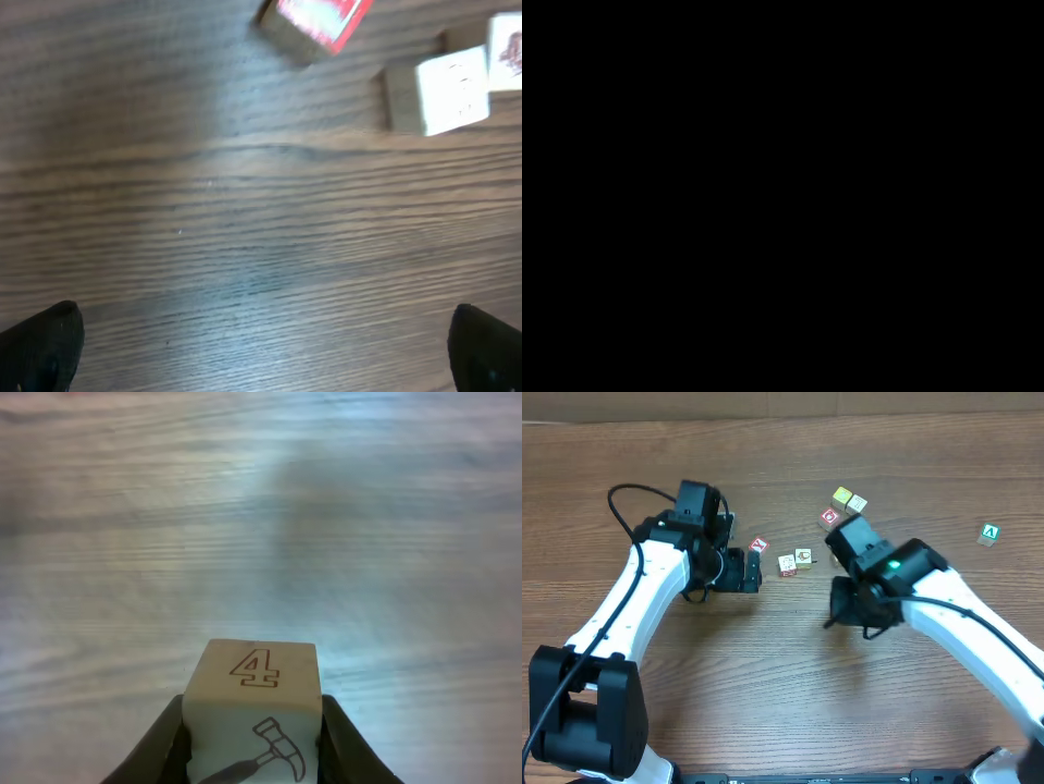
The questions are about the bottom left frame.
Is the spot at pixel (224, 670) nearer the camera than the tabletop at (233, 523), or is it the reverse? The spot at pixel (224, 670).
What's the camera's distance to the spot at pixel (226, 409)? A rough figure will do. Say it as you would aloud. One hundred eighty-five millimetres.
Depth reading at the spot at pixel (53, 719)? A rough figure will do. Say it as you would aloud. Two hundred seventy-one millimetres.
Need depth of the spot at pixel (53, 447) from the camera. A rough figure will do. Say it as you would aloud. Two hundred four millimetres.
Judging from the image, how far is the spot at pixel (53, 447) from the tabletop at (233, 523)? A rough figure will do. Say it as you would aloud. One hundred seventeen millimetres.
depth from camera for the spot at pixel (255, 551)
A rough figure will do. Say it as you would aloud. Two hundred six millimetres.
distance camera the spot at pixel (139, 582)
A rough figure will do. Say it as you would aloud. Two hundred twenty-three millimetres.
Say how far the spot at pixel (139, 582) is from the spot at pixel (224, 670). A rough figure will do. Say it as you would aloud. One hundred fifty millimetres.
